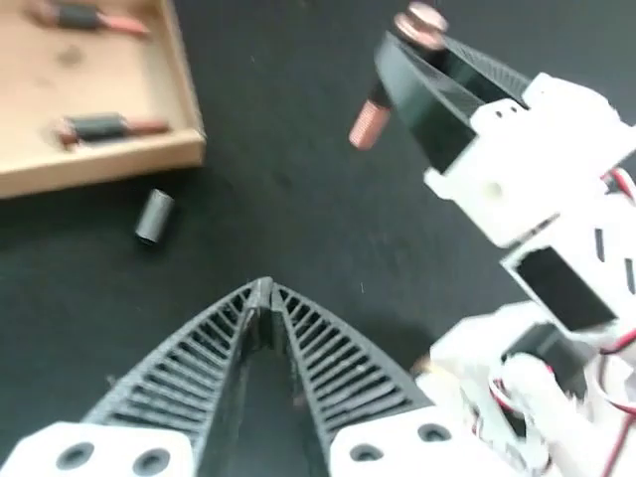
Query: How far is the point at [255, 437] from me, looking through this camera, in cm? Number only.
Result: 28.7
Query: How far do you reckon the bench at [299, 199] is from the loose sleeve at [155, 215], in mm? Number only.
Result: 106
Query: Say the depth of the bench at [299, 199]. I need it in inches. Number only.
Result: 13.7
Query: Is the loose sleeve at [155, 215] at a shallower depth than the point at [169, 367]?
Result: no
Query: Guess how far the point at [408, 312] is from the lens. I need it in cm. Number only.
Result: 33.9
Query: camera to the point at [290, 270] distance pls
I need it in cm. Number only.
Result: 32.8
